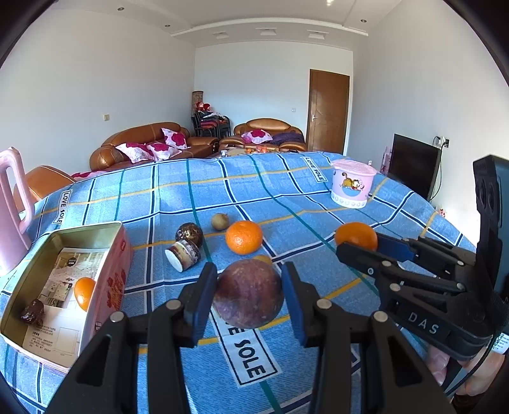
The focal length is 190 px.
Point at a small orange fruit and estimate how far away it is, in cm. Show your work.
Location: (244, 236)
Opposite edges: (225, 237), (262, 237)
Size in pixels = 262 - 225 = 37 px
Actual size: about 4.6 cm
Distance from the camera = focal length * actual size / size in pixels = 190 * 4.6 / 37 = 23.6 cm
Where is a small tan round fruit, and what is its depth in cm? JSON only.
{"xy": [219, 220], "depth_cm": 28.4}
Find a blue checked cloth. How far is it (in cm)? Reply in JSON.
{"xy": [273, 190], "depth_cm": 41.5}
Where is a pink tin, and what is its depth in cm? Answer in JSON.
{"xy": [352, 177], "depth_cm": 33.9}
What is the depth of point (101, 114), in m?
1.752
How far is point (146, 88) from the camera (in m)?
2.376
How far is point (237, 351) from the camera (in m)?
0.135
